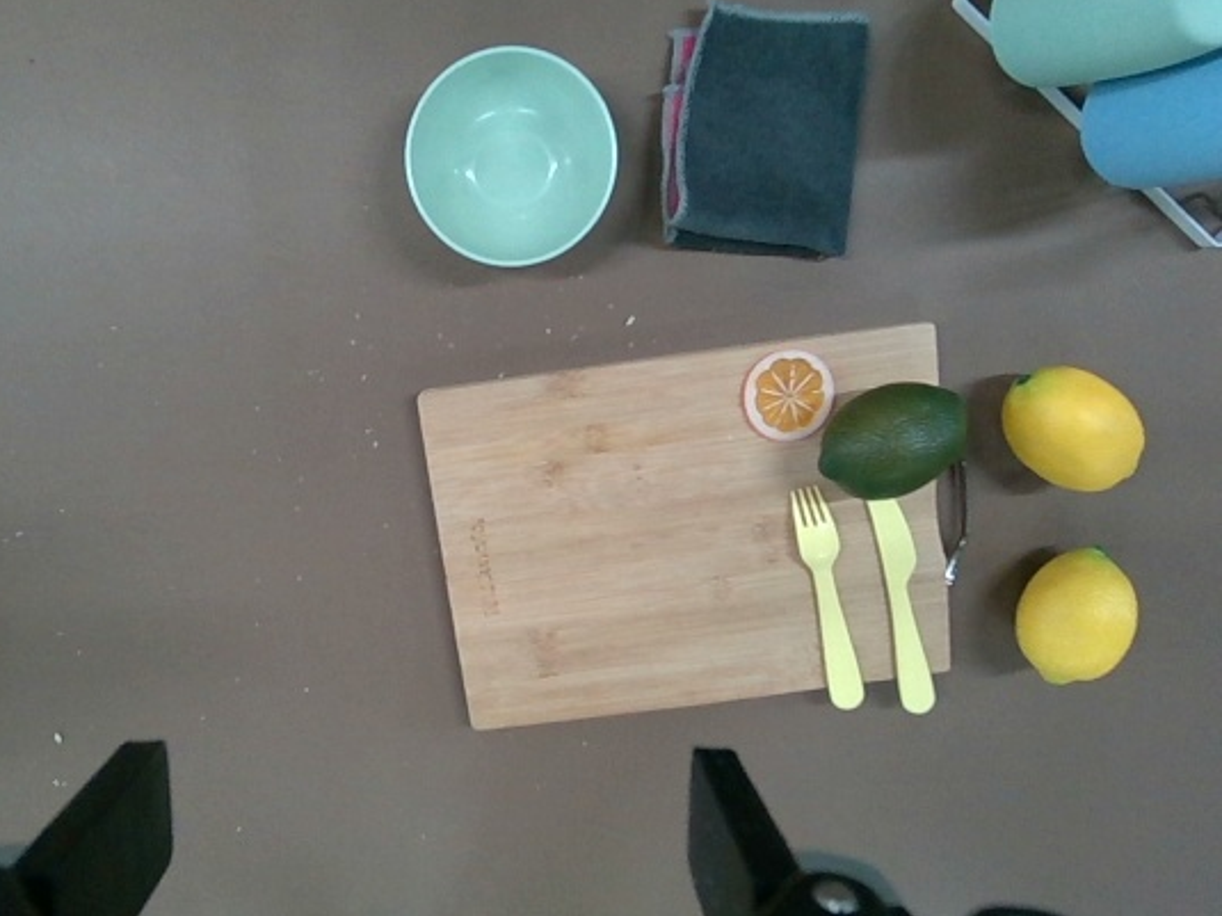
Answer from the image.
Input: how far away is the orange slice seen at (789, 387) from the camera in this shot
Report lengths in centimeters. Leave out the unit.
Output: 55.2
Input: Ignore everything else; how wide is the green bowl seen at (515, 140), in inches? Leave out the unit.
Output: 4.7
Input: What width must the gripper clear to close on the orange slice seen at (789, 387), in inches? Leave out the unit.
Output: 2.2
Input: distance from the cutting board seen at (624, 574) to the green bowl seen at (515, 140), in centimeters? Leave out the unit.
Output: 28.4
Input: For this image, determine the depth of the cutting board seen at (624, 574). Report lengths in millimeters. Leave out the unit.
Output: 584
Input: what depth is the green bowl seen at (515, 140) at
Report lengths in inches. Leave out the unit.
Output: 21.0
